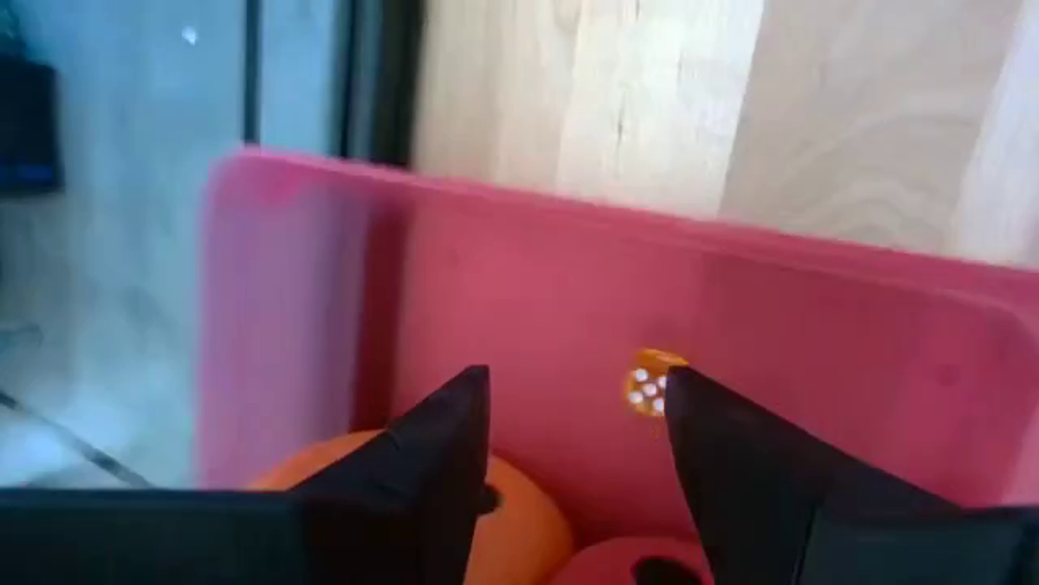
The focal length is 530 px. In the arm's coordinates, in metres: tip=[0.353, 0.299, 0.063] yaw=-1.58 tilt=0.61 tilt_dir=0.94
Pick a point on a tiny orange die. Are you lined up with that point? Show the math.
Tiny orange die: pixel (648, 385)
Going straight down, the gripper lands at: (641, 362)
Error right in the picture ≈ 0.003 m
Error up in the picture ≈ -0.006 m
Picture right, in the arm's axes = (cos(yaw), sin(yaw)) = (cos(-1.58), sin(-1.58)) = (-0.009, -1.000)
Picture up, in the arm's axes = (-sin(yaw), cos(yaw)) = (1.000, -0.009)
Move = error right × picture right + error up × picture up = 0.003 × (-0.009, -1.000) + (-0.006) × (1.000, -0.009) = (-0.006, -0.003) m
Goal = tip + move = (0.353, 0.299) + (-0.006, -0.003) = (0.347, 0.296) m
Distance to move = √((-0.006)² + (-0.003)²) = 0.007 m
Lined up (within 0.02 m)? 0.007 < 0.02, so yes
